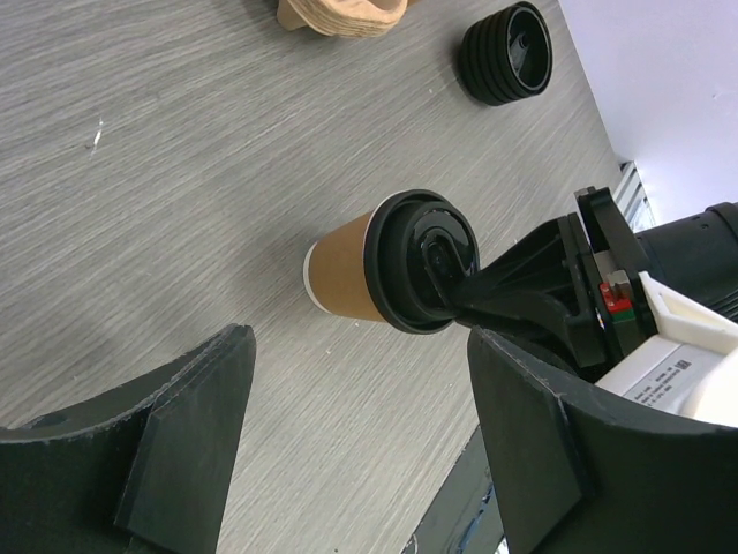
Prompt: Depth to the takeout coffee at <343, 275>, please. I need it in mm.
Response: About 281mm.

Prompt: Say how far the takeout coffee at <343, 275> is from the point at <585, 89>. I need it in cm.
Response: About 61.0cm.

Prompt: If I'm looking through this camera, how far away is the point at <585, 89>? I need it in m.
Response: About 0.690m.

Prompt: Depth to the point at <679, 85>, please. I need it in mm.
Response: About 675mm.

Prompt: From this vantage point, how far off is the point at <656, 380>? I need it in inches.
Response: About 4.7in.

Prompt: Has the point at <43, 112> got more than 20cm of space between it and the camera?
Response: Yep.

